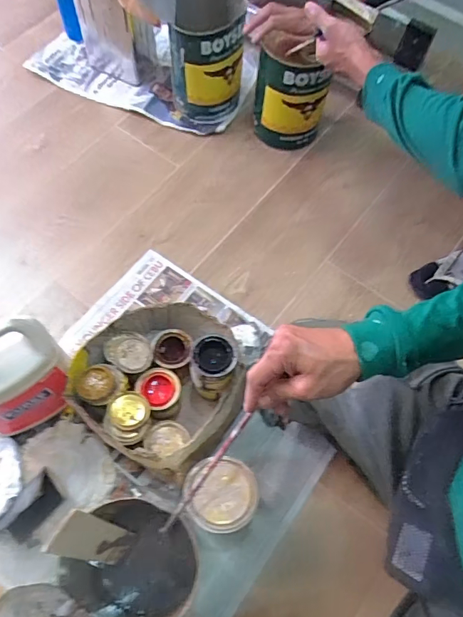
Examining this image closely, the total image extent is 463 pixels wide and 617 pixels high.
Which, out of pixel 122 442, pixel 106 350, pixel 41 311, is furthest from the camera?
pixel 41 311

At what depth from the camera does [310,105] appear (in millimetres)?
1003

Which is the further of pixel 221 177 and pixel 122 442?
pixel 221 177

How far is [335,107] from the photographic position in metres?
1.15

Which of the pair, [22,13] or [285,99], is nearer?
[285,99]

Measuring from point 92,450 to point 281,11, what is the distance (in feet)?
2.90

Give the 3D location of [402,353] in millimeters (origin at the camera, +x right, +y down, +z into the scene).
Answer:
(153, 43, 386)

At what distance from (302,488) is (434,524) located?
0.33 m

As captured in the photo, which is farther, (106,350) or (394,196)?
(394,196)

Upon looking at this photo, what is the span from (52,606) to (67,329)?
51.0cm

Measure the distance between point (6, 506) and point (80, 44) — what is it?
3.721 feet

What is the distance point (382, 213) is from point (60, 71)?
0.89 m

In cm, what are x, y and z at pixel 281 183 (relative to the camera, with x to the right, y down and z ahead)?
(11.4, -27.8, 103.7)

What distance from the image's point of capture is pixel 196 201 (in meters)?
0.99

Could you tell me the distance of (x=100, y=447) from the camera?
2.368ft

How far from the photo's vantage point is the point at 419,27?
1168mm

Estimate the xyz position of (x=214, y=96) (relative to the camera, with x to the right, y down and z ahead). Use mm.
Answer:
(-40, -478, 1062)

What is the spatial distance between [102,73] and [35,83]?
0.17 m

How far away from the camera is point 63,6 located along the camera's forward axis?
3.819 feet

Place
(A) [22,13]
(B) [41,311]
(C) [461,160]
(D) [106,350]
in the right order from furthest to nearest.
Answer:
(A) [22,13] → (B) [41,311] → (D) [106,350] → (C) [461,160]

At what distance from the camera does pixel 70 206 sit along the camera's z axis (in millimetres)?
980

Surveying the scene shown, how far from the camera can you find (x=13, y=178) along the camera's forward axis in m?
0.96

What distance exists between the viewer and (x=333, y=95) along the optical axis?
113.1cm
